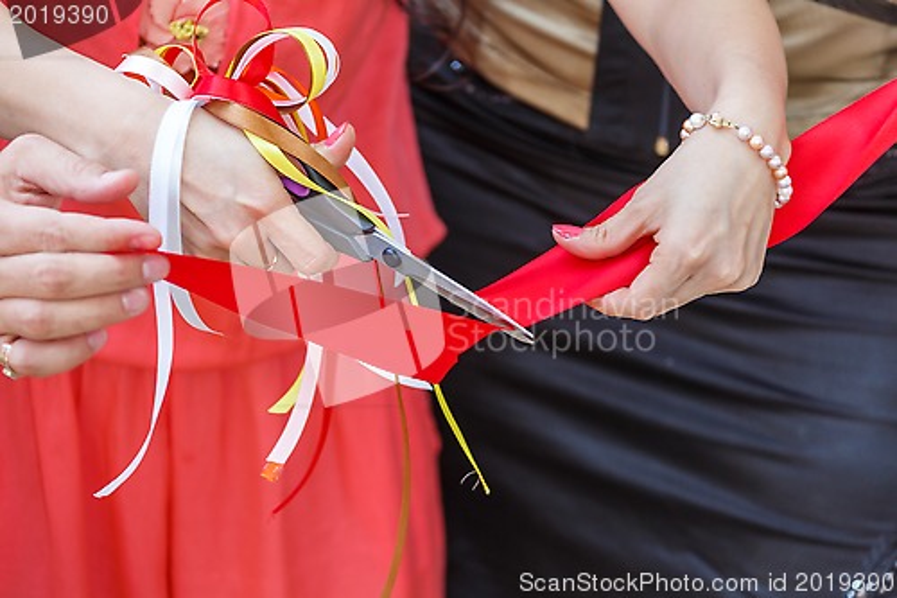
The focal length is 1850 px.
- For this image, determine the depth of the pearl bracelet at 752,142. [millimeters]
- ~978 millimeters
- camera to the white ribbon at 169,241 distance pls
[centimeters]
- ~90.1 centimeters
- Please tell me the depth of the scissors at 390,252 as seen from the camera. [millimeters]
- ~913 millimeters
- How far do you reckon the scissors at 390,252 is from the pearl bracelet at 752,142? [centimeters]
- ~20.9 centimeters
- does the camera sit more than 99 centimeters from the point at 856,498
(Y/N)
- Y
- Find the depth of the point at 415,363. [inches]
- ~38.5 inches
